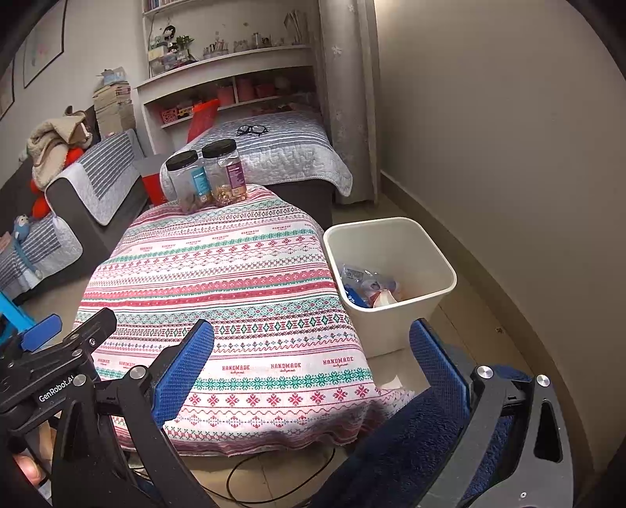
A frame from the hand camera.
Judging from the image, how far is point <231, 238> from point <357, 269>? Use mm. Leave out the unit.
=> 303
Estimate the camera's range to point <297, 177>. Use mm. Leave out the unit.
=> 688
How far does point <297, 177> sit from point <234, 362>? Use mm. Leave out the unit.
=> 545
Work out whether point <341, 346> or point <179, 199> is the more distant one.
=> point <179, 199>
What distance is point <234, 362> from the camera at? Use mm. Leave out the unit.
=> 305
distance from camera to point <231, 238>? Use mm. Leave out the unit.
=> 517
